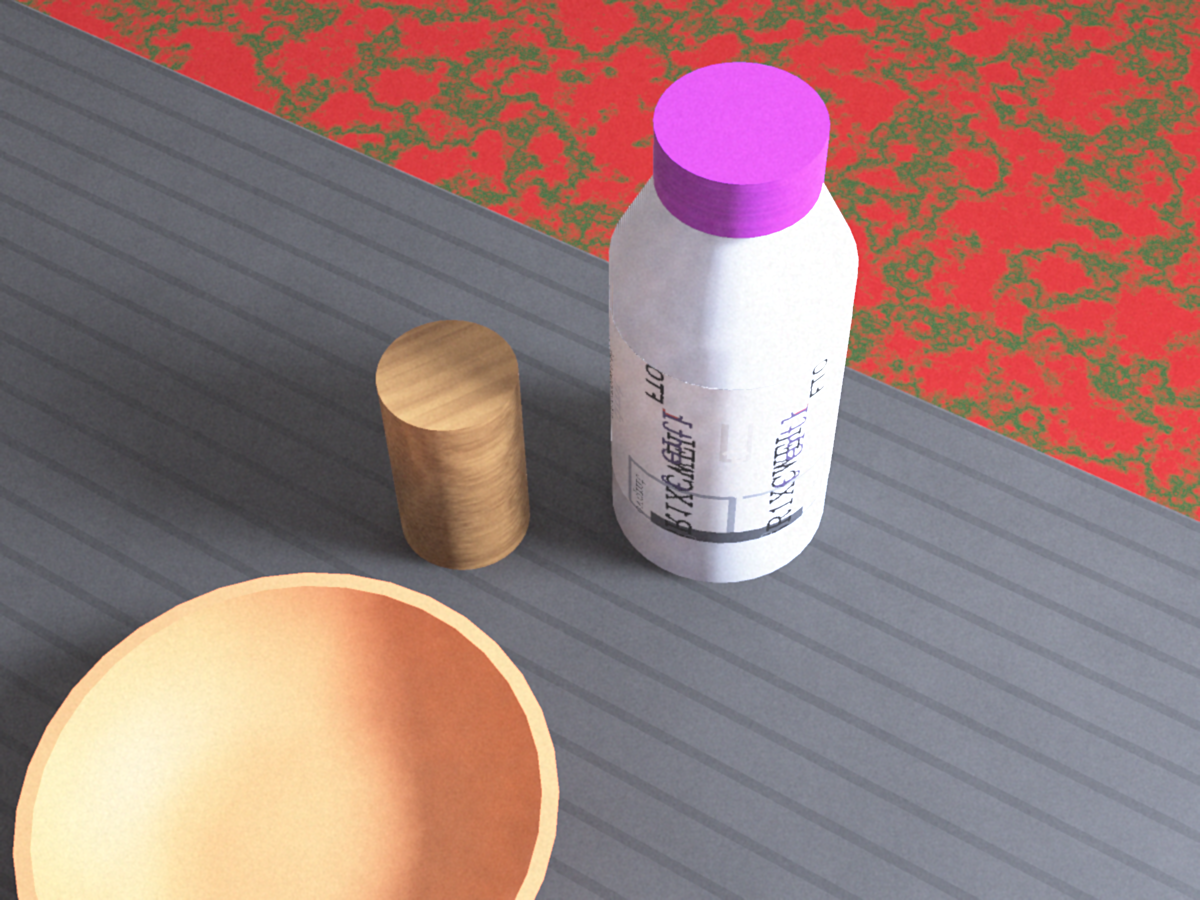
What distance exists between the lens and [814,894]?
13.50 inches

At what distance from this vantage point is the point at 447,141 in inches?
66.19

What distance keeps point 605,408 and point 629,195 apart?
4.077 ft

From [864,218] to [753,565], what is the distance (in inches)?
50.04

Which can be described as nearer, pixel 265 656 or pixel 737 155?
pixel 737 155

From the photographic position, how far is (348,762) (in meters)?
0.36

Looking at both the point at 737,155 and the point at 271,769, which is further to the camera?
the point at 271,769

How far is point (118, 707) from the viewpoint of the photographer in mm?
348

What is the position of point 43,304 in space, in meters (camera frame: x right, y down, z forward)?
(-0.133, -0.035, 0.435)

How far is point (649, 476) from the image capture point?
0.36m

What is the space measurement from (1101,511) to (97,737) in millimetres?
213

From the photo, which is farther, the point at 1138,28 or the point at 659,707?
the point at 1138,28

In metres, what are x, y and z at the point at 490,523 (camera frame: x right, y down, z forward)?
(-0.023, 0.015, 0.377)

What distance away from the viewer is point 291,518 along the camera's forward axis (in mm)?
396

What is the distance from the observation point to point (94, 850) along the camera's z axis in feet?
1.11

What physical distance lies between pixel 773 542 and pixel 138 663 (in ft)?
0.42

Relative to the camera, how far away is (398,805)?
35.1 cm

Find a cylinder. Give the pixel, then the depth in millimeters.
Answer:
[455,442], 352 millimeters
